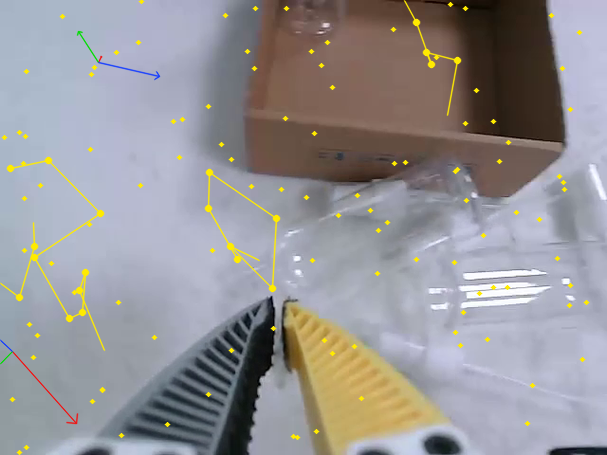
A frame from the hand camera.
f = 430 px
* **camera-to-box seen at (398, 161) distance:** 22.0 centimetres
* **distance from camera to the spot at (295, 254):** 22.7 centimetres
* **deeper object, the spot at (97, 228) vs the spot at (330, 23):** the spot at (330, 23)
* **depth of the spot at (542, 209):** 24.7 centimetres
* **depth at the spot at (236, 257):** 22.4 centimetres
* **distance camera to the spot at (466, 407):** 20.6 centimetres
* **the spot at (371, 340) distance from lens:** 21.4 centimetres
